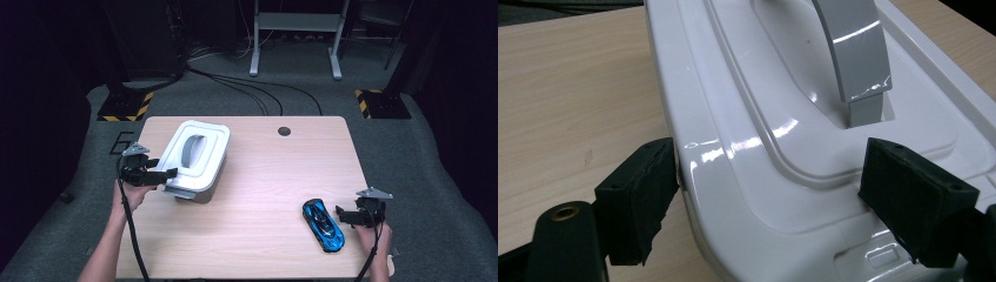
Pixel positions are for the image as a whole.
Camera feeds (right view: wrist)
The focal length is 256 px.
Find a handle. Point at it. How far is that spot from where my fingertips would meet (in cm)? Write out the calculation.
Where the fingertips would meet: pixel (768, 158), depth ≈ 11.4 cm
Handle: pixel (857, 53), depth ≈ 12.3 cm
Forward = object depth − fingertip depth = 12.3 − 11.4 = 0.9 cm
Right of the fingertips ≈ 4.3 cm
Down from the fingertips ≈ -5.0 cm
Distance = √(forward² + right² + down²) = √(0.9² + 4.3² + (-5.0)²) = 6.7 cm
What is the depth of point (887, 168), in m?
0.085
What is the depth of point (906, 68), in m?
0.192
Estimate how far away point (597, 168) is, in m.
0.223
